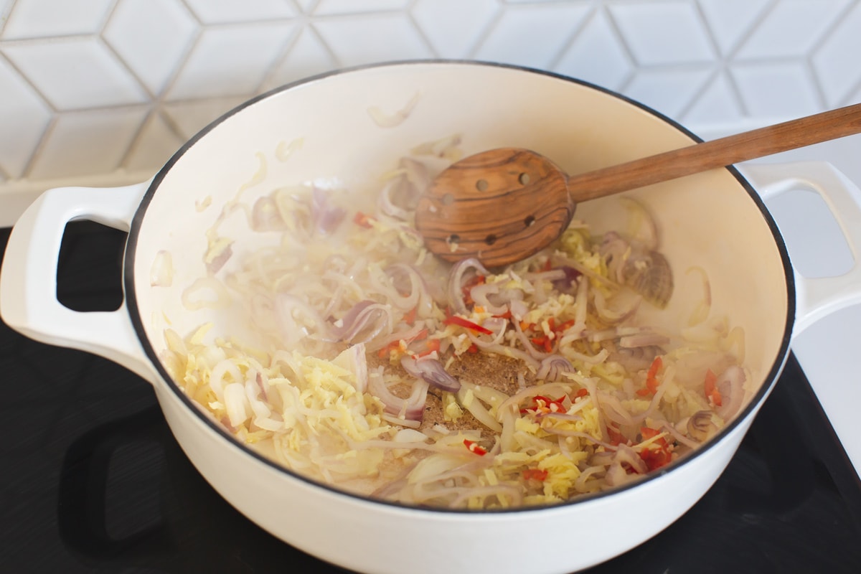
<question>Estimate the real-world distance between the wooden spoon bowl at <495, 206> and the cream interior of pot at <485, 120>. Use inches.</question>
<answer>1.7 inches</answer>
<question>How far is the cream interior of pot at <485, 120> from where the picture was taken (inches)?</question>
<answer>20.2 inches</answer>
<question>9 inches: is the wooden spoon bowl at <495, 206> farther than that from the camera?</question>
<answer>yep</answer>
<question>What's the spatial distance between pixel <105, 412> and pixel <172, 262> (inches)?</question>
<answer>2.7 inches</answer>
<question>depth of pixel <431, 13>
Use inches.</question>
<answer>19.3 inches</answer>
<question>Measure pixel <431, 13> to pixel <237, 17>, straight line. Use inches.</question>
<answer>3.5 inches</answer>
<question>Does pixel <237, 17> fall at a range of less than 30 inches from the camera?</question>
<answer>yep</answer>
